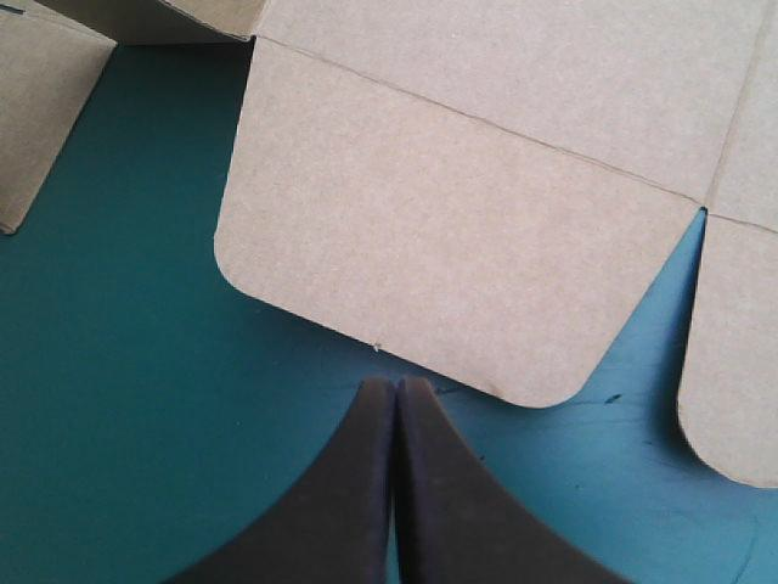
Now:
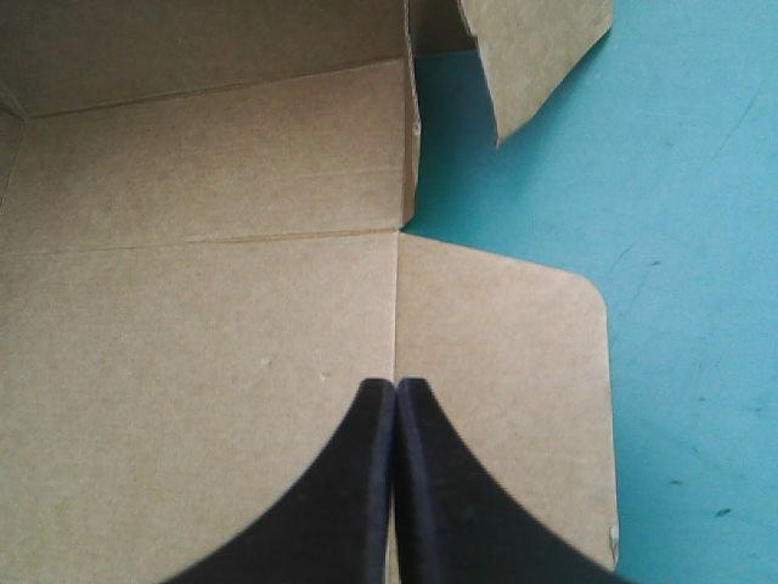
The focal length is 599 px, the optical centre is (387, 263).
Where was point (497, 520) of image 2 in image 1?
on the gripper
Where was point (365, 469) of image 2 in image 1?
on the gripper
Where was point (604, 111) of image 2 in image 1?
out of view
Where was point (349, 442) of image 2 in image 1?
on the gripper
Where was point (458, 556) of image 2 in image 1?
on the gripper
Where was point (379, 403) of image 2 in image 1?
on the gripper
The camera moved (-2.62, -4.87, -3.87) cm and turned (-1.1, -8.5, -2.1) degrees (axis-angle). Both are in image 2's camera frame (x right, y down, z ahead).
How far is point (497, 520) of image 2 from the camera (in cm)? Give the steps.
Match in image 1: it moves with the camera, so can't triangulate
Depth ≈ 7.3 cm
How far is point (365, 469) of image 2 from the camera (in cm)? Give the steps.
Match in image 1: it moves with the camera, so can't triangulate
Depth ≈ 8.5 cm
